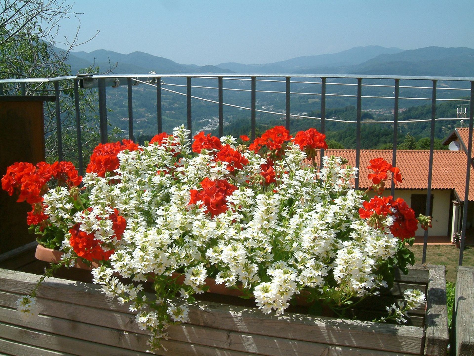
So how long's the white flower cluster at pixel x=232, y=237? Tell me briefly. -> I'd guess 2.8 feet.
